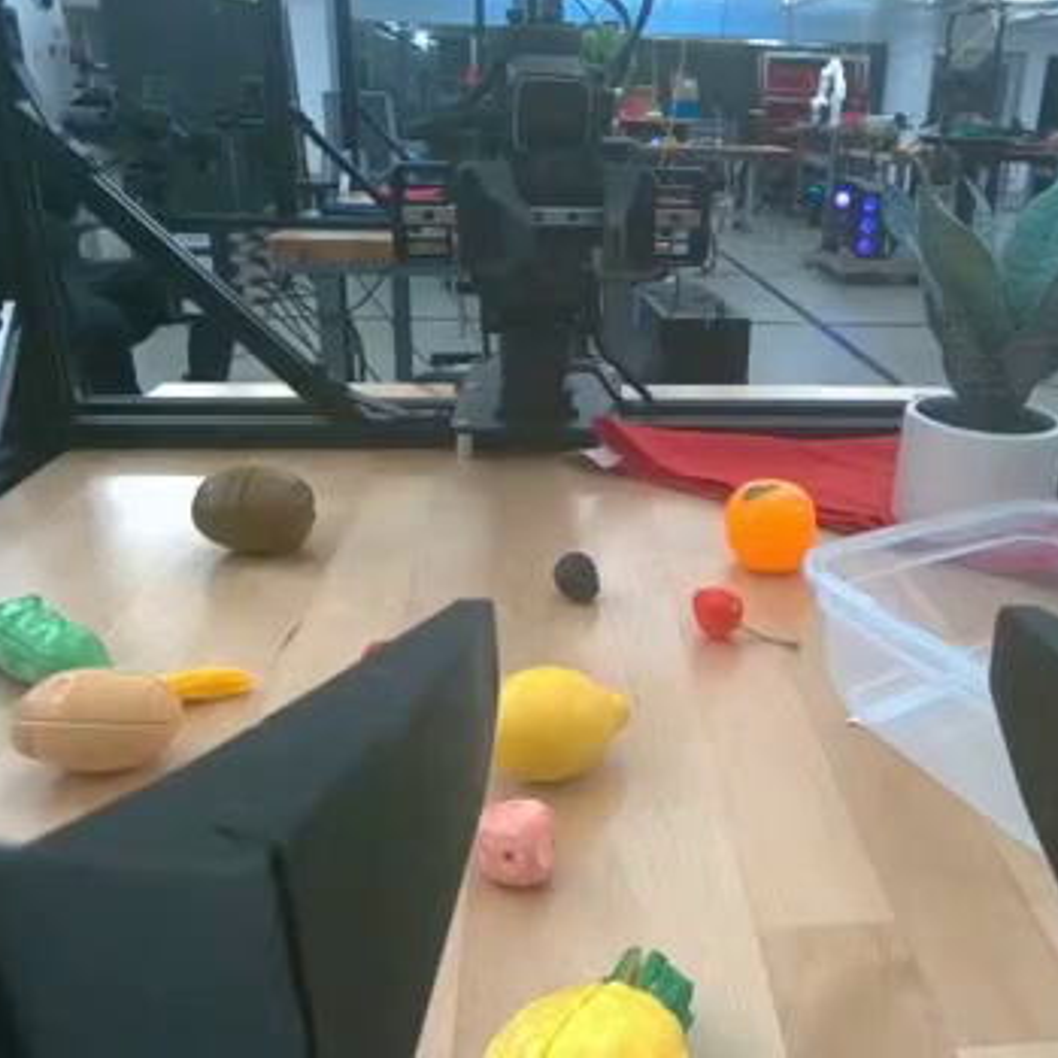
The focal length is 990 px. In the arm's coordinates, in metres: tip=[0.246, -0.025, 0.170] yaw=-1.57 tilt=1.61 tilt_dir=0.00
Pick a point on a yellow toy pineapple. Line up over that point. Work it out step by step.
Yellow toy pineapple: pixel (622, 1017)
Spot straight below the gripper: below the image
Offset right in the image ≈ -0.013 m
Offset up in the image ≈ 0.089 m
Image right, in the arm's axes = (cos(yaw), sin(yaw)) = (cos(-1.57), sin(-1.57)) = (0.001, -1.000)
Image up, in the arm's axes = (-sin(yaw), cos(yaw)) = (1.000, 0.001)
Move = offset right × image right + offset up × image up = -0.013 × (0.001, -1.000) + 0.089 × (1.000, 0.001) = (0.089, 0.013) m
Target = tip + move = (0.246, -0.025) + (0.089, 0.013) = (0.335, -0.012) m
Length of the move = √(0.089² + 0.013²) = 0.090 m
Already lined up (within 0.02 m)? 0.090 ≥ 0.02, so no
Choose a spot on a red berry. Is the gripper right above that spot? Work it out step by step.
Red berry: pixel (716, 601)
Spot straight below the gripper: below the image
Offset right in the image ≈ 0.025 m
Offset up in the image ≈ 0.351 m
Image right, in the arm's axes = (cos(yaw), sin(yaw)) = (cos(-1.57), sin(-1.57)) = (0.001, -1.000)
Image up, in the arm's axes = (-sin(yaw), cos(yaw)) = (1.000, 0.001)
Move = offset right × image right + offset up × image up = 0.025 × (0.001, -1.000) + 0.351 × (1.000, 0.001) = (0.351, -0.025) m
Target = tip + move = (0.246, -0.025) + (0.351, -0.025) = (0.597, -0.050) m
Length of the move = √(0.351² + (-0.025)²) = 0.352 m
Lined up (within 0.02 m)? 0.352 ≥ 0.02, so no
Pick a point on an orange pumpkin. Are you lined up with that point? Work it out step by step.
Orange pumpkin: pixel (768, 510)
Spot straight below the gripper: below the image
Offset right in the image ≈ 0.057 m
Offset up in the image ≈ 0.425 m
Image right, in the arm's axes = (cos(yaw), sin(yaw)) = (cos(-1.57), sin(-1.57)) = (0.001, -1.000)
Image up, in the arm's axes = (-sin(yaw), cos(yaw)) = (1.000, 0.001)
Move = offset right × image right + offset up × image up = 0.057 × (0.001, -1.000) + 0.425 × (1.000, 0.001) = (0.425, -0.057) m
Target = tip + move = (0.246, -0.025) + (0.425, -0.057) = (0.671, -0.082) m
Length of the move = √(0.425² + (-0.057)²) = 0.429 m
Lined up (within 0.02 m)? 0.429 ≥ 0.02, so no
